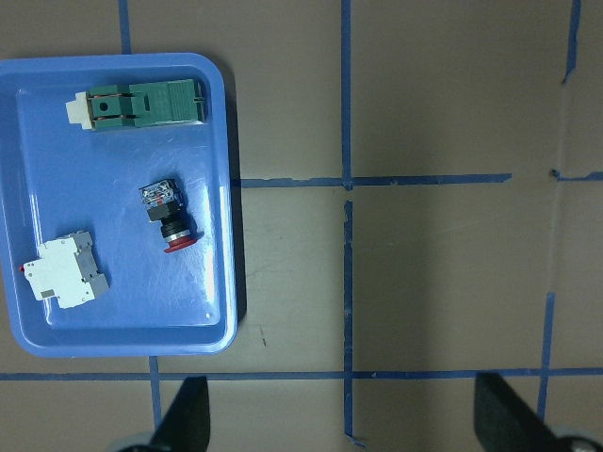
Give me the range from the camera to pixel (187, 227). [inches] Somewhere near 20.0 in.
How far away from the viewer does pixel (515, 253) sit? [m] Its depth is about 0.510 m.
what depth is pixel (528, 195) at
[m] Approximately 0.498 m.
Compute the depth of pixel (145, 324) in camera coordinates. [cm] Its depth is about 53.4 cm.
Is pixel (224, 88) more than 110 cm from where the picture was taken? No
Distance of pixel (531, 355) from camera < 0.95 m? Yes
